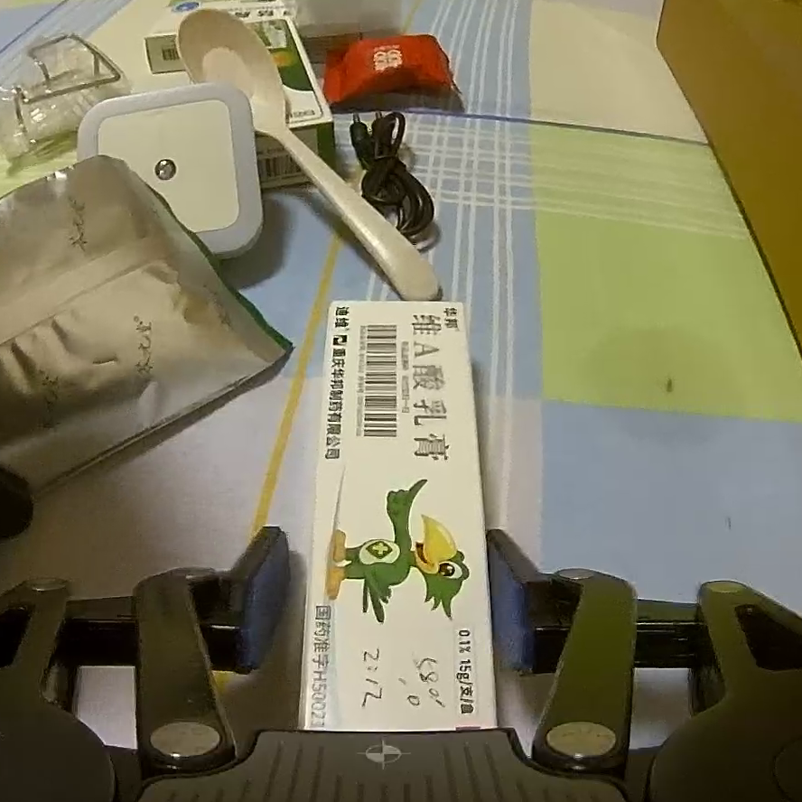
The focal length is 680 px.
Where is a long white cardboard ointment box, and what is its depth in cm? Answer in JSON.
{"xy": [396, 624], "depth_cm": 12.4}
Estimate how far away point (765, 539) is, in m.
0.17
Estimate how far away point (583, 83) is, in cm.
33.7
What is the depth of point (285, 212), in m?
0.26
